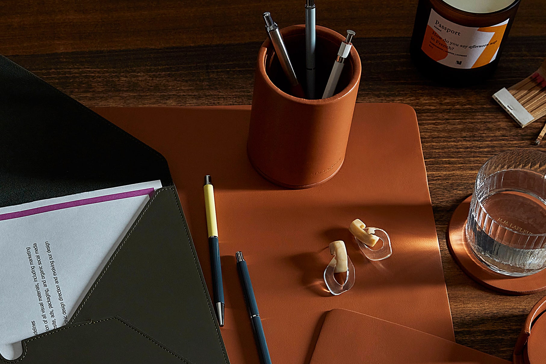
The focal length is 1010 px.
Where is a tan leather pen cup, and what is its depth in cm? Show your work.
Location: (299, 121)
Endpoints: (289, 187), (316, 27)
Size in the image = sqrt((316 - 289)**2 + (187 - 27)**2) = 162 px
Actual size ~ 12.2 cm
Depth = focal length * actual size / size in the image = 1010 * 12.2 / 162 = 76.1 cm
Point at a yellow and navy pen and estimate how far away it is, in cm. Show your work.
Location: (214, 250)
Endpoints: (206, 176), (221, 326)
Size in the image = sqrt((221 - 206)**2 + (326 - 176)**2) = 151 px
Actual size ~ 11.4 cm
Depth = focal length * actual size / size in the image = 1010 * 11.4 / 151 = 76.3 cm
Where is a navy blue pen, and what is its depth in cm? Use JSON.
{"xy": [257, 328], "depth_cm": 73.5}
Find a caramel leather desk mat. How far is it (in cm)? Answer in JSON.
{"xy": [278, 292], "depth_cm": 75.9}
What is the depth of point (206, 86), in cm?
85.8
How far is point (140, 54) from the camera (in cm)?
87.3
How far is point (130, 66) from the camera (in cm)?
86.4
